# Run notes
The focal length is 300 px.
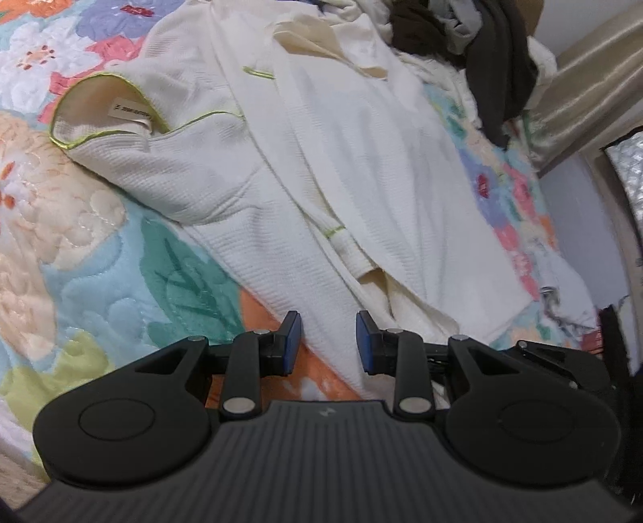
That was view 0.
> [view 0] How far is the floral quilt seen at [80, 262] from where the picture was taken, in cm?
11 centimeters or so.
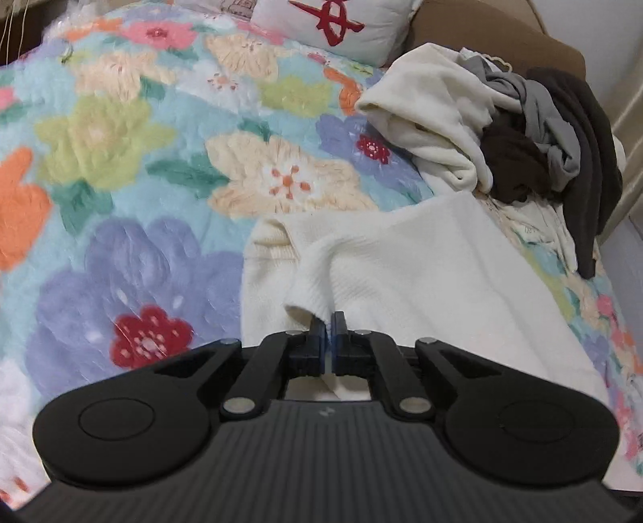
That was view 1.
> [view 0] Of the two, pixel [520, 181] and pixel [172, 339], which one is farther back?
pixel [520, 181]
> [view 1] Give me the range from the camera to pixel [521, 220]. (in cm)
Close to 42 centimeters.
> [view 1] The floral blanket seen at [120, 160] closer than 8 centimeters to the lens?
no
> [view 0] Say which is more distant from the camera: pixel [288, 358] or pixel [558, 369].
Pixel [558, 369] is the more distant one.
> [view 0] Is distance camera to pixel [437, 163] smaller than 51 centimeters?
yes
